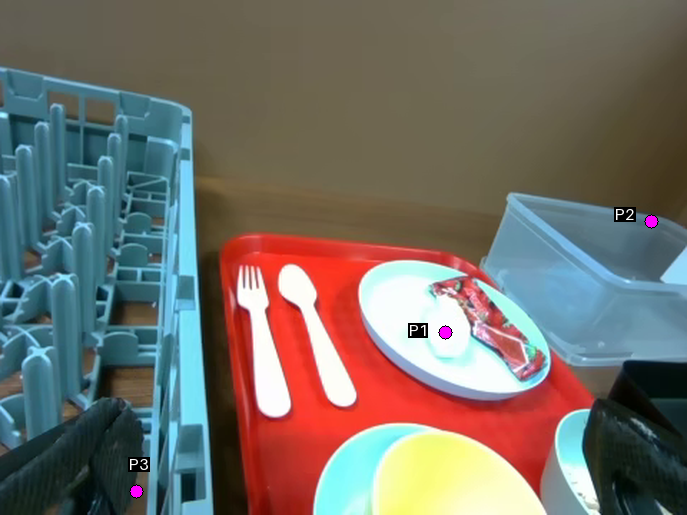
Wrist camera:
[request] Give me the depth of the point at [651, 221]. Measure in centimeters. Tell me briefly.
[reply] The depth of the point at [651, 221] is 61.3 centimeters.
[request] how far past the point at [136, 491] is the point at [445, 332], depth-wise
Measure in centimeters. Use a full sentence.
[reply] Taking the point at [136, 491] as the reference, the point at [445, 332] is farther away by 16.8 centimeters.
